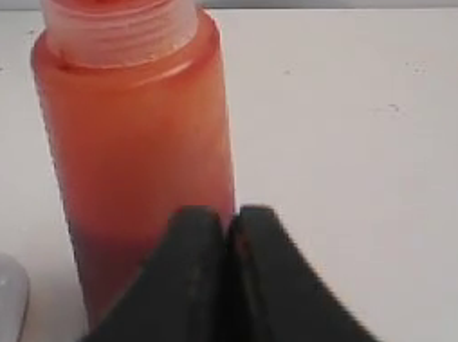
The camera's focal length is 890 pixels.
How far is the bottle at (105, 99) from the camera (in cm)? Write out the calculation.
True size ≈ 7.3 cm
Endpoints: (41, 114), (224, 74)
Size in the image = √((224 - 41)² + (114 - 74)²) = 187 px
Depth = focal length · true size / size in the image = 890 · 7.3 / 187 = 34.7 cm
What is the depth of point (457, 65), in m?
0.634
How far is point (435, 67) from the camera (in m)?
0.634
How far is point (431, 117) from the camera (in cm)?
57.7
